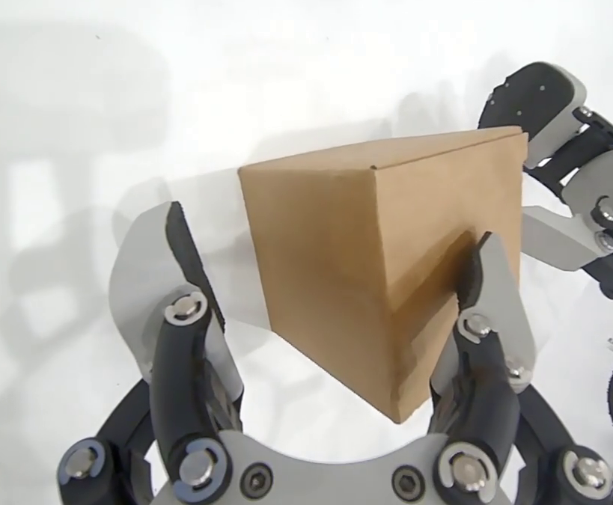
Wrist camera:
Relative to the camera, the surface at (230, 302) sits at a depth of 0.161 m.
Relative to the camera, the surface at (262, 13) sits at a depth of 0.142 m.
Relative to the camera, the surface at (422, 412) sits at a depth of 0.265 m.
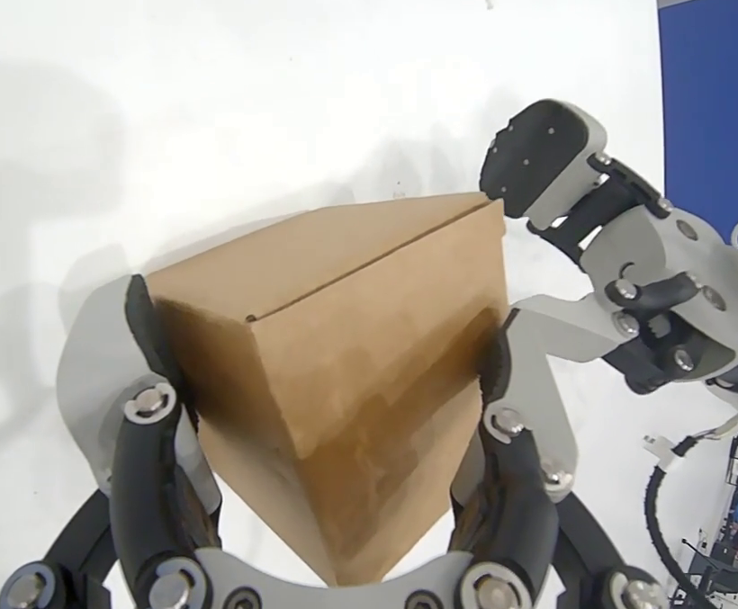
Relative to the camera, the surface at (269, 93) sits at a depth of 0.157 m.
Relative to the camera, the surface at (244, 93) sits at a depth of 0.150 m.
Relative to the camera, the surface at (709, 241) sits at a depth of 0.200 m.
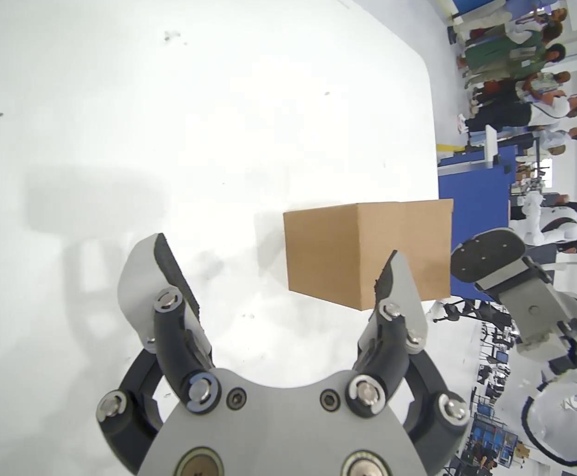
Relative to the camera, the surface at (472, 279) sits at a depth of 0.206 m.
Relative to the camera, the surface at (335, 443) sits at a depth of 0.049 m.
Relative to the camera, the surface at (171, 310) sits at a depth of 0.072 m.
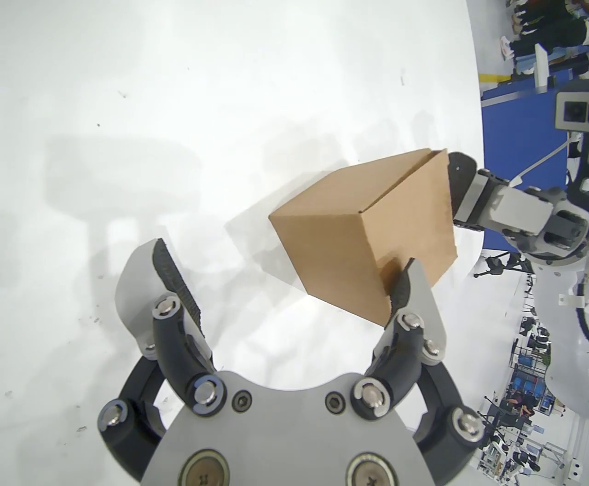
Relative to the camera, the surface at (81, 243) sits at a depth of 0.103 m.
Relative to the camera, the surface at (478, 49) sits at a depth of 2.089 m.
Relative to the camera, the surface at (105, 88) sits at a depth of 0.100 m.
